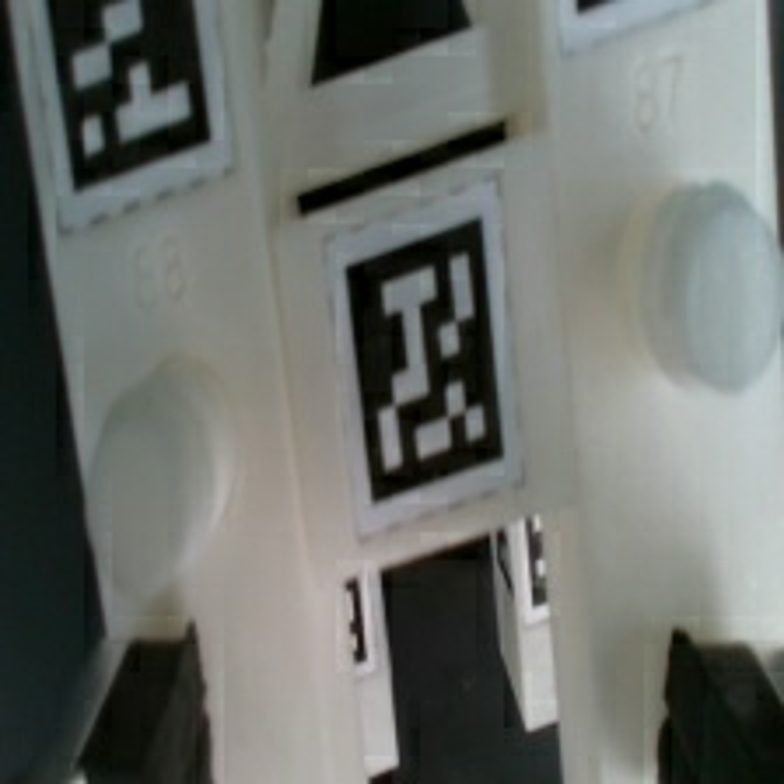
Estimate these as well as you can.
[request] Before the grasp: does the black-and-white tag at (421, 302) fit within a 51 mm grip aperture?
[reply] Yes.
